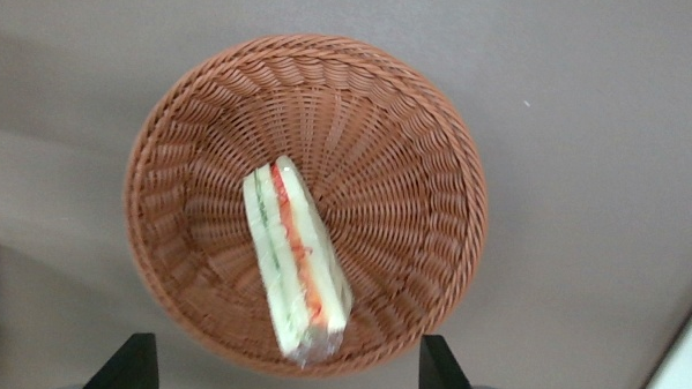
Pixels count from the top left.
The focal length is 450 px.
- Where in the image can you see the basket?
- x=438, y=157
- how much further forward from the gripper tips to the sandwich
Use cm. Tell me briefly.
- 16.6 cm from the fingertips.
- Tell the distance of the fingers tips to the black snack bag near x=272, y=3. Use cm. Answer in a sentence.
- No black snack bag in view, so I can't say.
